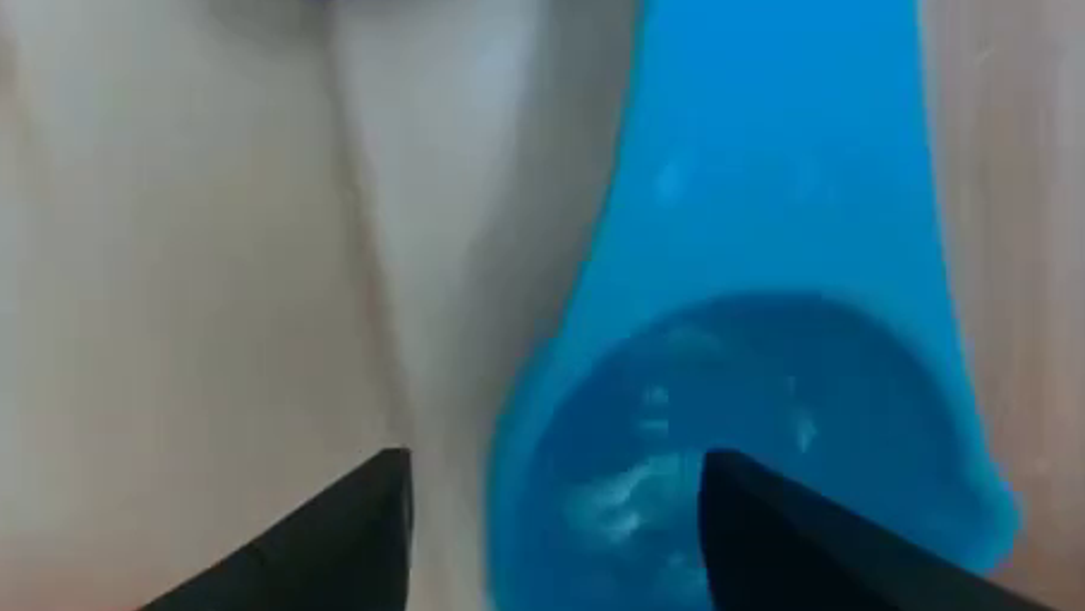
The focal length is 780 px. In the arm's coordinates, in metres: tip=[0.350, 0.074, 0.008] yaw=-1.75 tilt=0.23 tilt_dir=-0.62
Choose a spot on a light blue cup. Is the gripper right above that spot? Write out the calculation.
Light blue cup: pixel (633, 480)
Where the gripper would land: (568, 484)
Gap right in the picture: about 0.009 m
Gap up in the picture: about 0.001 m
Picture right, in the arm's axes = (cos(yaw), sin(yaw)) = (cos(-1.75), sin(-1.75)) = (-0.178, -0.984)
Picture up, in the arm's axes = (-sin(yaw), cos(yaw)) = (0.984, -0.178)
Move = gap right * picture right + gap up * picture up = 0.009 * (-0.178, -0.984) + 0.001 * (0.984, -0.178) = (-0.001, -0.009) m
Goal = tip + move = (0.350, 0.074) + (-0.001, -0.009) = (0.349, 0.065) m
Distance to move = sqrt((-0.001)^2 + (-0.009)^2) = 0.009 m
Lined up (within 0.02 m)? 0.009 < 0.02, so yes
